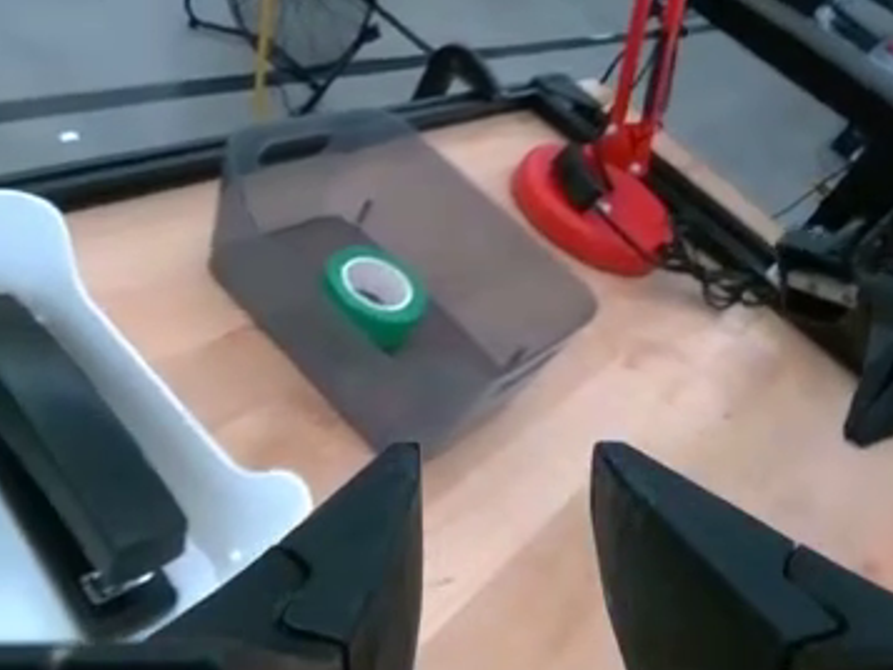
- To remove the stapler from the shot by discarding one half, left or right, which half goes?
- Left.
- Which side of the photo, bottom or top, should a crop start from so that the green roll disappears before the stapler?
- Top.
- Which side of the green roll needs a block so the stapler can't slide sideways into it, right or left, from the camera's view?
- Left.
- Suppose the lens is sharp at the distance of the stapler. Is the green roll blurry from being behind the focus or in front of the focus?
- Behind the focus.
- If the two objects were slid sideways until they lined up along the camera's line of sight, which would be blocked from view, the green roll or the stapler?
- The green roll.
- I want to add a text label beside the green roll on its side facing the gripper. Should it go to the right or left of the green roll?
- Right.
